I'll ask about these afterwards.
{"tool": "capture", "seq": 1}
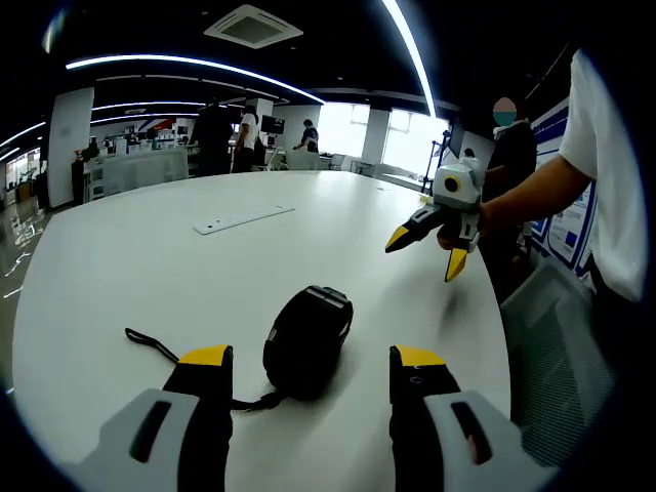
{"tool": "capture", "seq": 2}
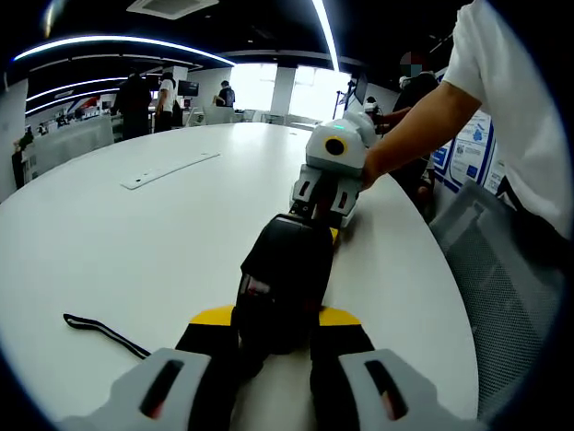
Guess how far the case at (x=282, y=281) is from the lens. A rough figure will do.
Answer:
0.09 m
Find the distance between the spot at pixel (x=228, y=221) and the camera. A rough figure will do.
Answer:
0.24 m
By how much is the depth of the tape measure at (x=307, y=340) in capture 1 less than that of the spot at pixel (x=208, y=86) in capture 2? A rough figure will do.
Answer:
5.21 m
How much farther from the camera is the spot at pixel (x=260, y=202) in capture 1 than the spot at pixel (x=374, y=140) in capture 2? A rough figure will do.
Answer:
0.39 m
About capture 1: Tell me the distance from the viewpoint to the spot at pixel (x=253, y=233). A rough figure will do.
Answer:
0.42 m
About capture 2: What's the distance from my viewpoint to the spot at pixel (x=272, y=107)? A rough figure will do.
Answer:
5.42 m
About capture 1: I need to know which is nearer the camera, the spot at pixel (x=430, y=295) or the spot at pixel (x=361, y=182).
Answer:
the spot at pixel (x=430, y=295)
